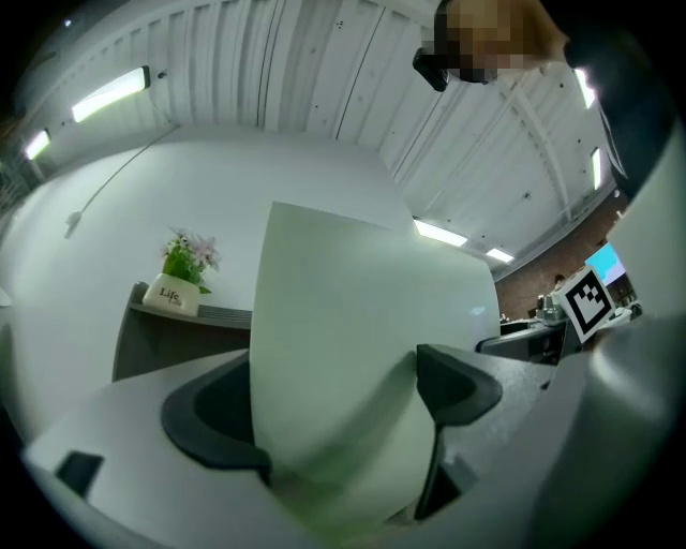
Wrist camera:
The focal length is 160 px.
Depth estimate for the spot at pixel (244, 271), please. In feet, please. Just the number. 1.5
Work out how far the spot at pixel (407, 147) is from the camera's viewpoint. In feet, please. Just the number. 4.8
Not the pixel distance, the real one: how far is the spot at pixel (368, 124) from the spot at pixel (394, 145)? In feet, please. Just the number. 1.2
please estimate depth for the spot at pixel (245, 161)
In feet, please. Just the number. 2.5
What's the depth of the spot at pixel (459, 154) in this frame? In feet, please. Just the number. 4.8
How far is the spot at pixel (368, 124) from me, looking through this camera? In feet, please. Just the number. 4.1
